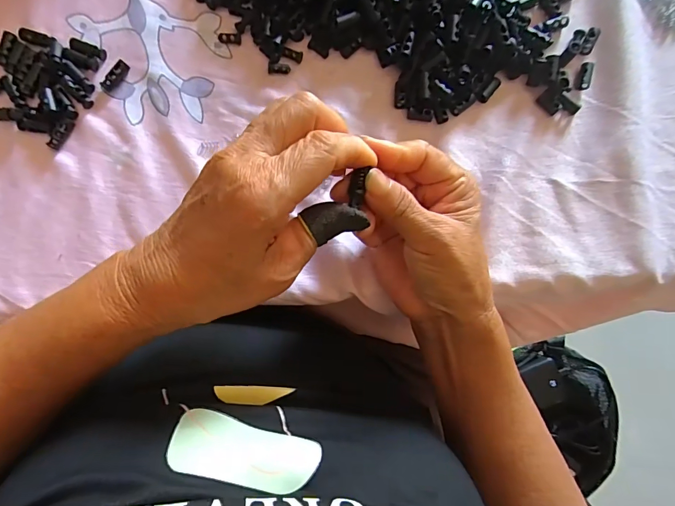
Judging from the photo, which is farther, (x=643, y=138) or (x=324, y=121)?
(x=643, y=138)

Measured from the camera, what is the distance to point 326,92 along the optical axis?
31.7cm

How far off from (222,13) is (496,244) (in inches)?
10.70

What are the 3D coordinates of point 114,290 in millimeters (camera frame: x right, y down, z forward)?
(-112, 19, 198)

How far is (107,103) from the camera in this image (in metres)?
0.307

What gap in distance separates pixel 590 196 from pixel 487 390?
16.7 centimetres

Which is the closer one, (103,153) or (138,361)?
(138,361)

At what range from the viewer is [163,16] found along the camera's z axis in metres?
0.318

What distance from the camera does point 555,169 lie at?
31.9 cm

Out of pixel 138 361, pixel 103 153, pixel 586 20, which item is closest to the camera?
pixel 138 361

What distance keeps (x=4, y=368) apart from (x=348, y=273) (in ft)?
0.681

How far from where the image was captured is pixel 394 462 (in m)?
0.230

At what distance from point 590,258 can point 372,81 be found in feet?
0.690

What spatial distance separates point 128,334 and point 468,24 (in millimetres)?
311

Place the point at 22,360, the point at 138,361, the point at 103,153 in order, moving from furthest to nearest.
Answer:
1. the point at 103,153
2. the point at 138,361
3. the point at 22,360

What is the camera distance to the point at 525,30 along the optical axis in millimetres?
322

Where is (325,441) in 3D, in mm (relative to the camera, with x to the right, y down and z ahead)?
(-7, 109, 225)

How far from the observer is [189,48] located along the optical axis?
317mm

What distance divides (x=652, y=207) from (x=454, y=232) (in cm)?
18.6

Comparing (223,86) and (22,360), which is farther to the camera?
(223,86)

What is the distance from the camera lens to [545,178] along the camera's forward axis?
1.041 feet

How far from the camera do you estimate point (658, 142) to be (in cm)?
32.4

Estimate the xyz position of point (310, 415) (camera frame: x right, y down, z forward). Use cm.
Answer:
(-1.7, 10.1, 24.2)
